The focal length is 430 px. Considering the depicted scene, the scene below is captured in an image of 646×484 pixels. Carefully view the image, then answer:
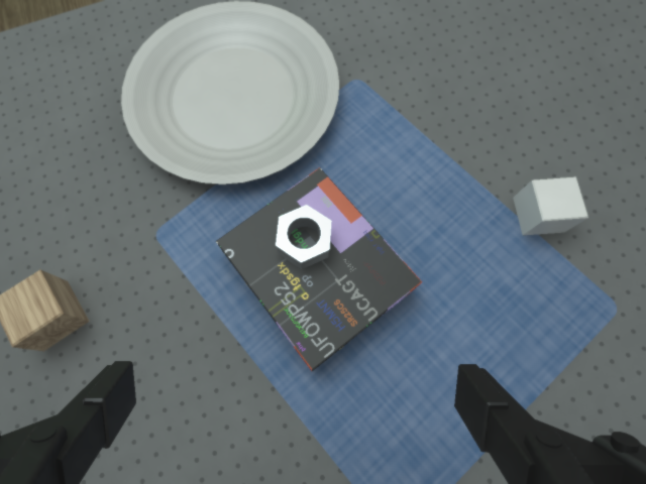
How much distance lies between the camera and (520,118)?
408 mm

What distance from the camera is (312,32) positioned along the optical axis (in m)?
0.410

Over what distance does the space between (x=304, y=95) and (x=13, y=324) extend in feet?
0.997

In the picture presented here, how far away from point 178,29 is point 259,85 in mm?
101

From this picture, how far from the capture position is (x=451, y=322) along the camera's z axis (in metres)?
0.345

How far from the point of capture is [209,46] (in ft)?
1.374

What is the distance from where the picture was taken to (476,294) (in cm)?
35.3

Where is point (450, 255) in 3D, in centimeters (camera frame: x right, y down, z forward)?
(10.5, 1.1, 36.3)

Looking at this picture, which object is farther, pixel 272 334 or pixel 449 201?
pixel 449 201

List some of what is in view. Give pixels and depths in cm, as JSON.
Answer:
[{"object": "box", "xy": [325, 285], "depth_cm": 32.0}, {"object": "nut", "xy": [299, 221], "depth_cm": 32.2}, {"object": "cube", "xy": [39, 312], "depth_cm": 29.8}, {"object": "plate", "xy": [230, 92], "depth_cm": 40.5}]

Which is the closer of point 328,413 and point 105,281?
point 328,413

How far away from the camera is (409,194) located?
380 mm

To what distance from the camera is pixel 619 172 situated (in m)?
0.392

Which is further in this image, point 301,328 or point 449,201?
point 449,201

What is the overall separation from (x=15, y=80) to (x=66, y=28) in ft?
0.250

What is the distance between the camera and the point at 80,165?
0.382 metres

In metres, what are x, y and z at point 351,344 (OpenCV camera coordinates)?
(0.022, 0.080, 0.337)

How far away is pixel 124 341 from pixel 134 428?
6.6cm
